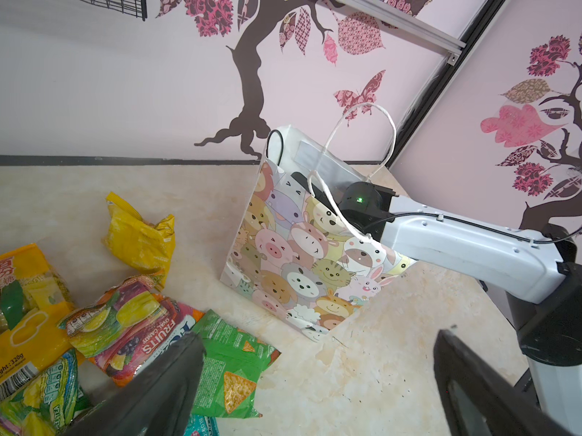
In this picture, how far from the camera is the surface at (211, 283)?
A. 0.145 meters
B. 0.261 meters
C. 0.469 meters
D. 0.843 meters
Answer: C
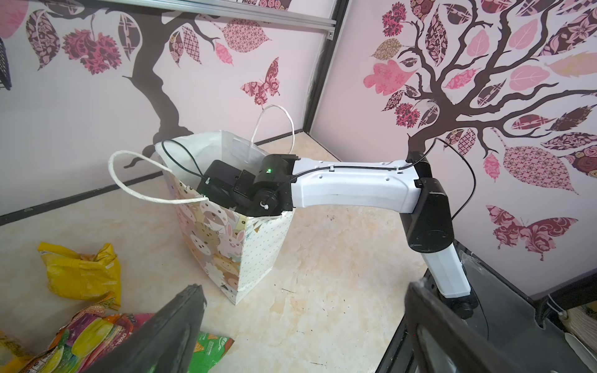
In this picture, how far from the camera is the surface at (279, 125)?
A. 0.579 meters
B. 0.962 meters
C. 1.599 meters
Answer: B
